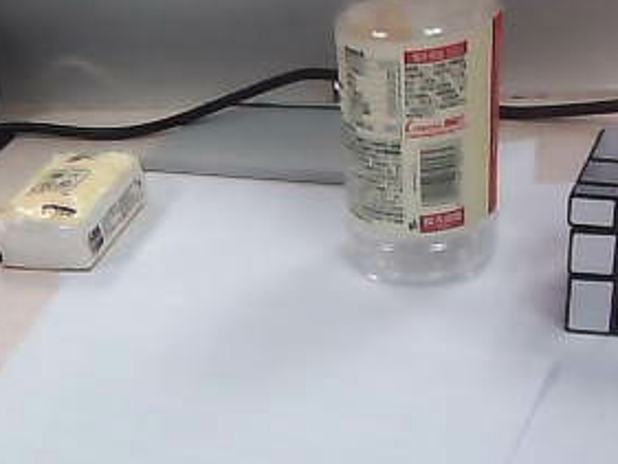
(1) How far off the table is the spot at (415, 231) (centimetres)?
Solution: Measured up from the table, the spot at (415, 231) is at 2.7 cm.
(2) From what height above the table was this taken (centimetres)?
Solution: The camera is 23.7 cm above the table.
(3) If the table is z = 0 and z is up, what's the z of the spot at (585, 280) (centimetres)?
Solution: The spot at (585, 280) is 2.3 cm above the table.
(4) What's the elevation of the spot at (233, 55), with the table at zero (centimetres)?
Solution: Relative to the table, the height of the spot at (233, 55) is 3.0 cm.
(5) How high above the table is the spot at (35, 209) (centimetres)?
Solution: Measured up from the table, the spot at (35, 209) is at 2.8 cm.
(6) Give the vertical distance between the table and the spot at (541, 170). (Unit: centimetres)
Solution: Relative to the table, the height of the spot at (541, 170) is 0.0 cm.
